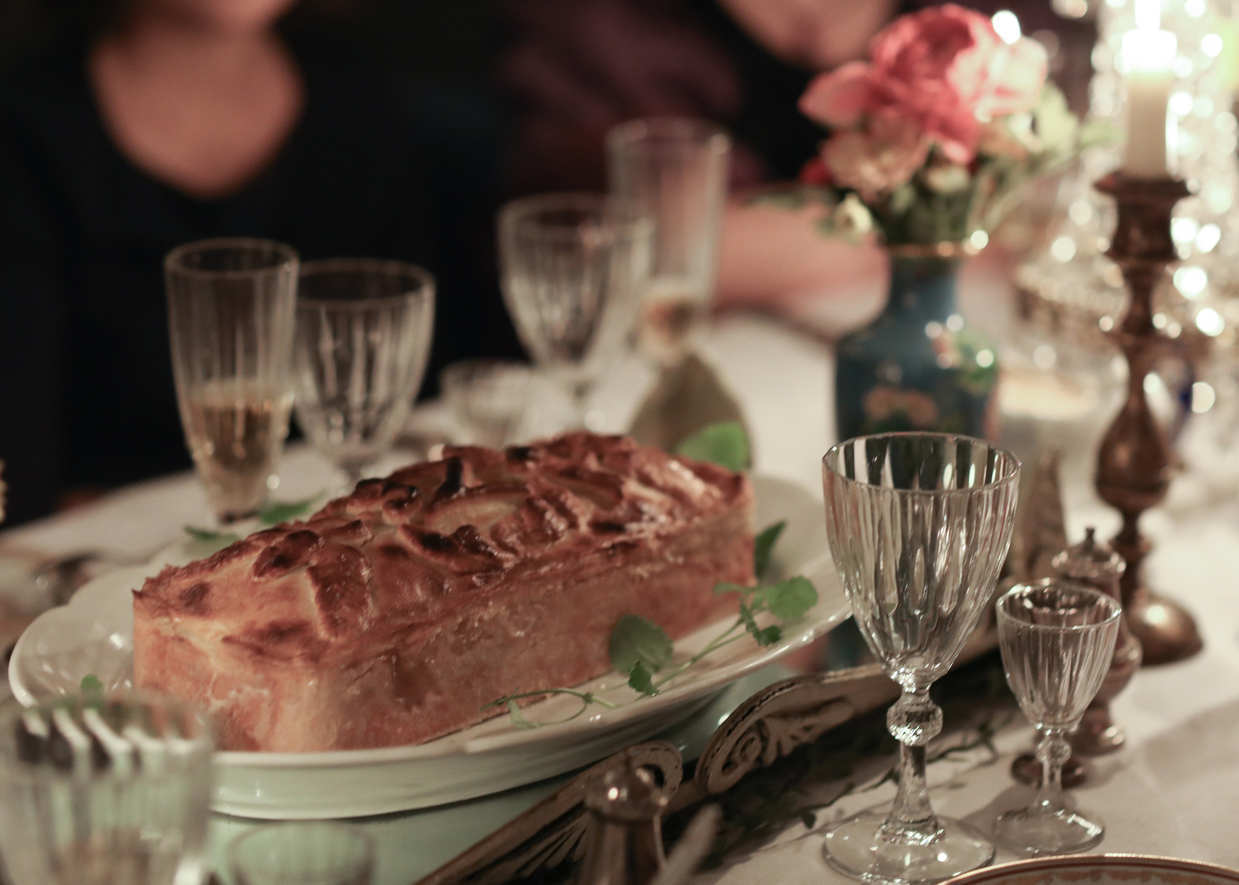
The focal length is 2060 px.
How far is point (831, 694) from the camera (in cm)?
89.1
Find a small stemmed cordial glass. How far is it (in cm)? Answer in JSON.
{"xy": [1053, 698], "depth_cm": 85.5}
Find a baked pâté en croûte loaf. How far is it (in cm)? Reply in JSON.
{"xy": [441, 592], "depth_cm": 86.2}
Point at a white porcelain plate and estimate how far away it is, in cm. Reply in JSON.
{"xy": [461, 750], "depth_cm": 80.8}
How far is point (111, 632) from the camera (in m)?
0.91
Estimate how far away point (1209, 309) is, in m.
1.13
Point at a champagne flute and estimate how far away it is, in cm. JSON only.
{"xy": [233, 363], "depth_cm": 101.5}
